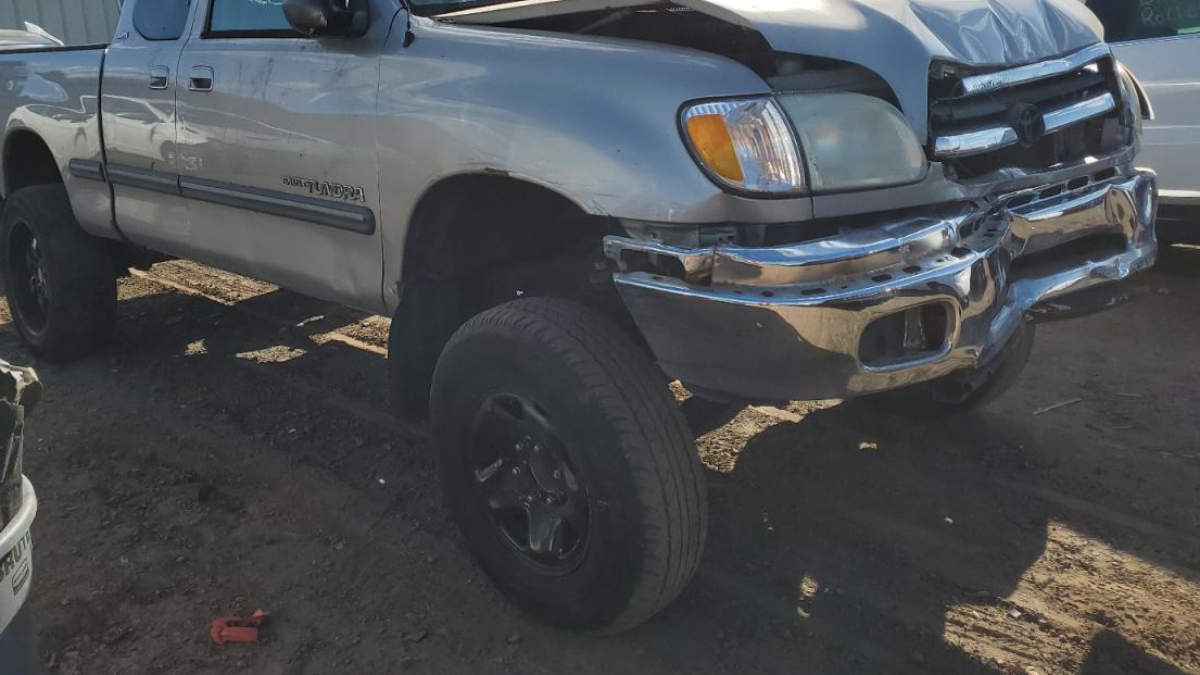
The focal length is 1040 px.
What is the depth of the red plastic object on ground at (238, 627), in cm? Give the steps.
Opposite edges: (209, 627), (268, 615)
Real size ~ 16.3 cm
Size in pixels = sqrt((268 - 209)**2 + (627 - 615)**2) = 60 px
Depth = focal length * real size / size in pixels = 1040 * 16.3 / 60 = 282.5 cm
